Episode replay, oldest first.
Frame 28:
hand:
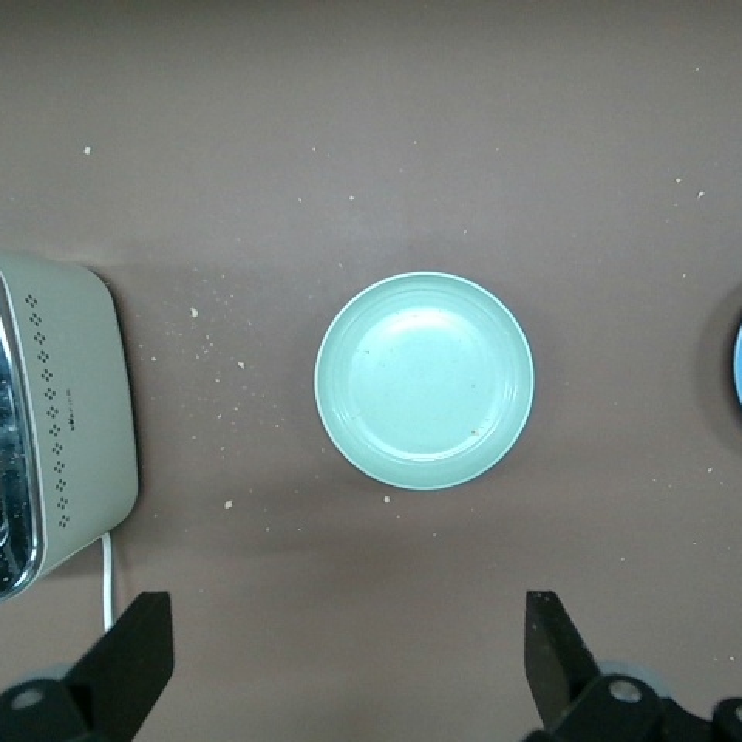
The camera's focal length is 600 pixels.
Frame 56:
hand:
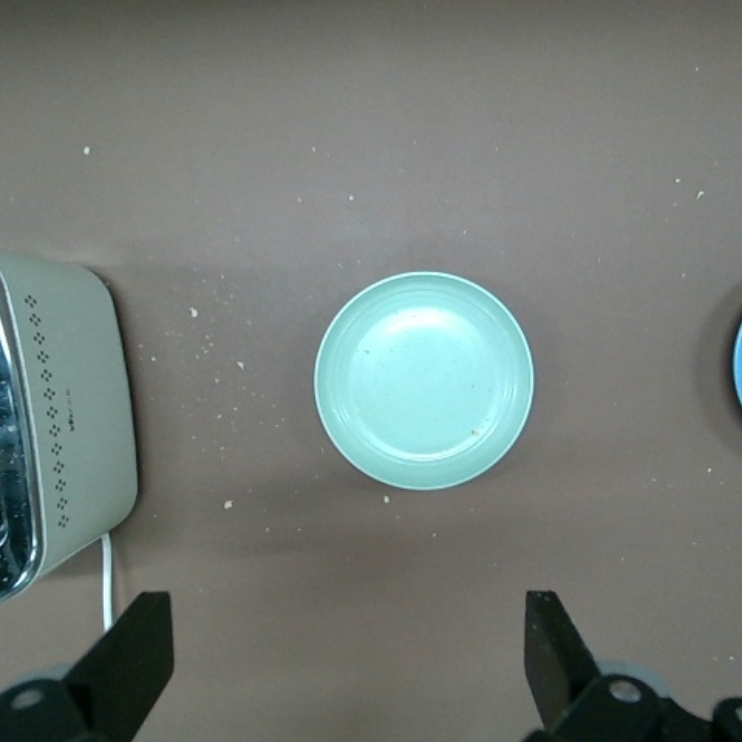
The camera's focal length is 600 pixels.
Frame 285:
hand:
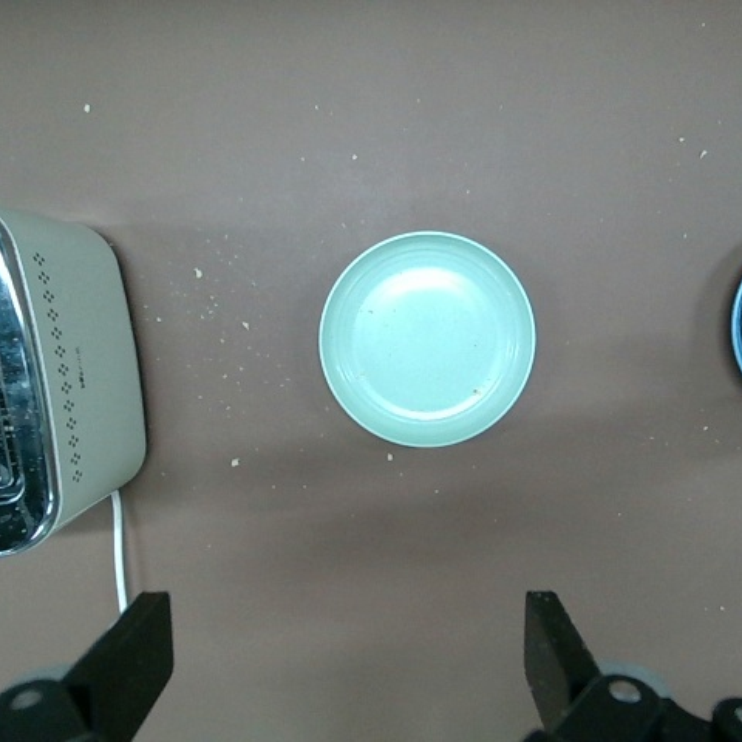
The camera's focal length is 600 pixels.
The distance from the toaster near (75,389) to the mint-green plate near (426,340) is 299 mm.
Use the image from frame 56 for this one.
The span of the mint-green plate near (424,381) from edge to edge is 199 mm.
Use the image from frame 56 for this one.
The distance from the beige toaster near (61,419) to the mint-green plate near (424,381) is 301 mm.
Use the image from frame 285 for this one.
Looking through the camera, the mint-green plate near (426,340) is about 567 mm away.
